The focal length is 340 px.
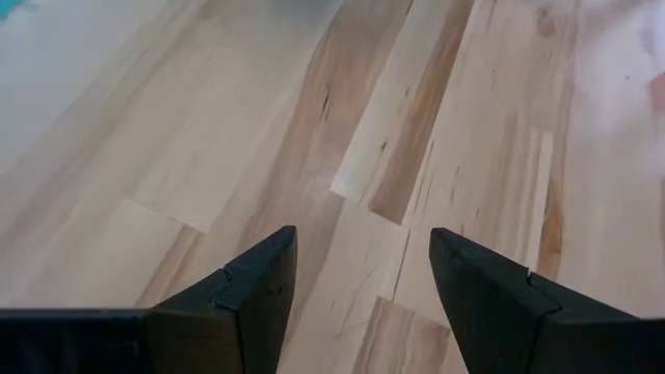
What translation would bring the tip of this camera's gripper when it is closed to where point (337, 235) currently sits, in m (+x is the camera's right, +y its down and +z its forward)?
(-0.009, 0.004, 0.066)

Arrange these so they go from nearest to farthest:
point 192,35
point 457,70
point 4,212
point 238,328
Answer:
1. point 238,328
2. point 4,212
3. point 192,35
4. point 457,70

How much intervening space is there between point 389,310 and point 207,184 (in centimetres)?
11.1

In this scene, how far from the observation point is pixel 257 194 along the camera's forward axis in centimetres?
17.2

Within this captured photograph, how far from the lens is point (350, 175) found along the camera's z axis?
0.620 feet

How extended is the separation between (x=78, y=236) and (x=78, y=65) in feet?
0.290

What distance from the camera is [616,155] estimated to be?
252 millimetres

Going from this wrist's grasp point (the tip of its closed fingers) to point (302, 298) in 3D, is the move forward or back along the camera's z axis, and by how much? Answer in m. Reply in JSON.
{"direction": "forward", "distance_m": 0.052}

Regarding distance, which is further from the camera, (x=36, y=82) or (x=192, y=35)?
(x=192, y=35)

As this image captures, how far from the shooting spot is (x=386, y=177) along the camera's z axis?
19.4cm

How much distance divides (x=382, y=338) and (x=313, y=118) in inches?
4.85

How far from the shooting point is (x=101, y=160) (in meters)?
0.158

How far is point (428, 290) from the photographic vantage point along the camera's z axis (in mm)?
179

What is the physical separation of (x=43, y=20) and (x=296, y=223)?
167 millimetres

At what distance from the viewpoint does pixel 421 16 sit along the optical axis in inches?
9.70

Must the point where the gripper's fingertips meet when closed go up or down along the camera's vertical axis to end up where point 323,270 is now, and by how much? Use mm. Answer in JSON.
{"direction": "down", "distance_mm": 21}

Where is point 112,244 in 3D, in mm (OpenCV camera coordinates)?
(-98, 24, 148)

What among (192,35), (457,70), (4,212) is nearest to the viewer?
(4,212)

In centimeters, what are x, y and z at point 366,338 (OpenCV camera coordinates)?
(1.5, 7.2, 16.3)

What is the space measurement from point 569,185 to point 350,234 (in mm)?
164

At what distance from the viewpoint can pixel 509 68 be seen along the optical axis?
0.253 m

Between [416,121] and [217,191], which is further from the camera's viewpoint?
[416,121]

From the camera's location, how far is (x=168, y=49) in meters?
0.185

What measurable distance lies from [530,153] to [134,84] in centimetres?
24.7

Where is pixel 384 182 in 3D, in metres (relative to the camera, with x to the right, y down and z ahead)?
(0.029, -0.005, 0.193)

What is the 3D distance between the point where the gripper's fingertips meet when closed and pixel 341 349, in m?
0.075
